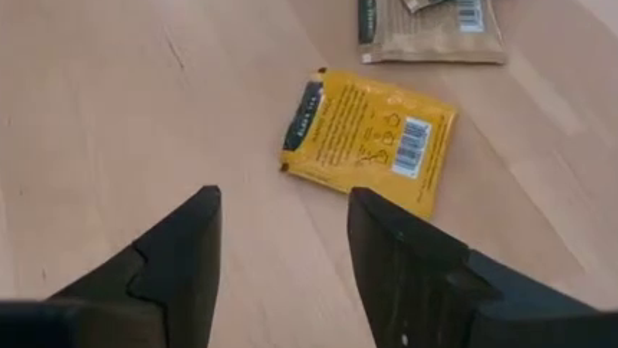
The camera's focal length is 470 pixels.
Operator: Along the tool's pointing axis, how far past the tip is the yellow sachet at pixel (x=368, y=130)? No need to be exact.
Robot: 12 cm
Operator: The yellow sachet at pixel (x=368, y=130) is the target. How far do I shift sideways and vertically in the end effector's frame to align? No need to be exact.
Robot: 5 cm to the right, then 2 cm down
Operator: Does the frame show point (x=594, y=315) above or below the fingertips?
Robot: below
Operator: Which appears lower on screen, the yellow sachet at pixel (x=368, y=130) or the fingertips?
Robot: the fingertips
